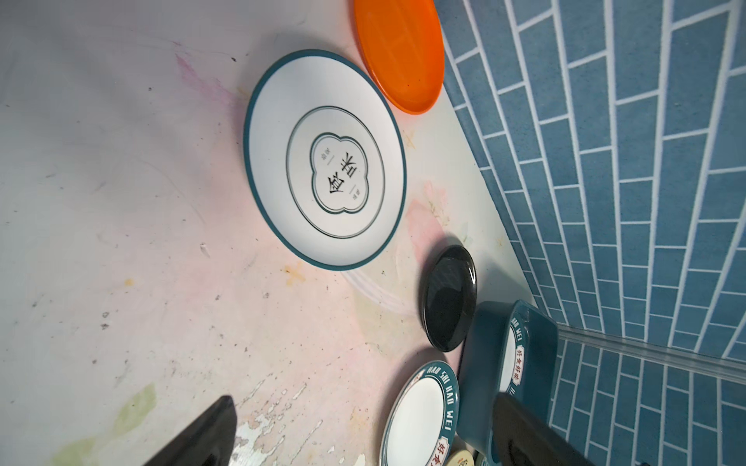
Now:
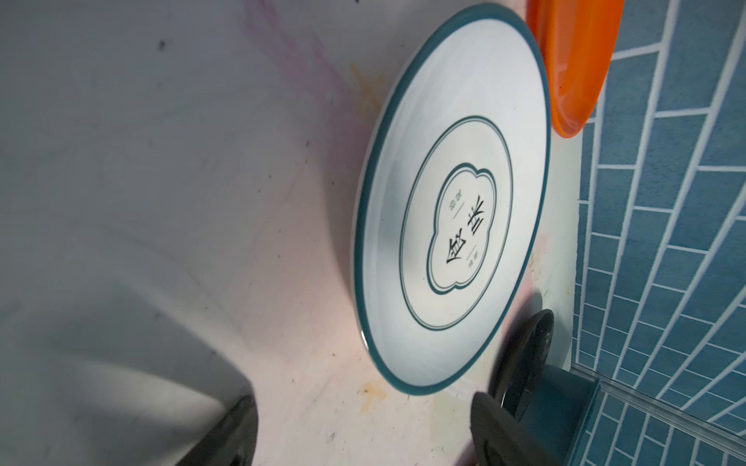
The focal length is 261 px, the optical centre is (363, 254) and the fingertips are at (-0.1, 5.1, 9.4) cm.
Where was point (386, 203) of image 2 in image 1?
[269, 150]
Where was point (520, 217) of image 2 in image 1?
[391, 169]
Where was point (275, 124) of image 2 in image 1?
[200, 116]
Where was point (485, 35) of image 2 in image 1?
[310, 64]
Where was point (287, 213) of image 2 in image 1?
[213, 156]
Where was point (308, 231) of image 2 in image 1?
[227, 166]
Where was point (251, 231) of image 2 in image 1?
[195, 163]
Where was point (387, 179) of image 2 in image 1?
[264, 137]
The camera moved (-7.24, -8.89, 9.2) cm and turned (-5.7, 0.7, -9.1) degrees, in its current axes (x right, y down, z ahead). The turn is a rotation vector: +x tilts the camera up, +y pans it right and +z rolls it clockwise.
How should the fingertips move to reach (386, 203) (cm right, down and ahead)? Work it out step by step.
Same point in image 1: (269, 150)
Lens distortion: small
With the camera's turn undone = (269, 150) rotated by (5.7, -0.7, 9.1) degrees = (281, 103)
Parallax in x = 281 - 386 = -105 px
Pixels from centre = 281 - 363 = -82 px
Depth = (focal length × move right - pixels from centre × move ahead) / parallax = (261 × (-7.24) - (-82) × 9.2) / (-105) = (-1889.64 - (-754.4)) / (-105) = -1135.24 / (-105) = 10.8 cm
Right of the camera = (x - centre x) × depth / focal length = (386 - 363) × 10.8 / 261 = 1.0 cm
Down from the camera = (y - centre y) × depth / focal length = (203 - 254) × 10.8 / 261 = -2.1 cm
Offset = (right, down, depth) - fingertips = (1.0, -2.1, 10.8) - (-0.1, 5.1, 9.4) = (1.1, -7.2, 1.4) cm
Would the fingertips close on that exact spot? no
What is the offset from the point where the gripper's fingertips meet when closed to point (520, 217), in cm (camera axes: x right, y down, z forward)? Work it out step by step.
Same point in image 1: (391, 169)
Lens distortion: small
With the camera's turn undone = (391, 169) rotated by (5.7, -0.7, 9.1) degrees = (404, 145)
Parallax in x = 404 - 520 = -116 px
Pixels from centre = 404 - 363 = 41 px
Depth = (focal length × move right - pixels from centre × move ahead) / parallax = (261 × (-7.24) - 41 × 9.2) / (-116) = (-1889.64 - 377.2) / (-116) = -2266.84 / (-116) = 19.5 cm
Right of the camera ≈ 11.7 cm
Down from the camera ≈ -2.6 cm
Offset = (right, down, depth) - fingertips = (11.7, -2.6, 19.5) - (-0.1, 5.1, 9.4) = (11.8, -7.7, 10.1) cm
Would the fingertips close on that exact spot? no
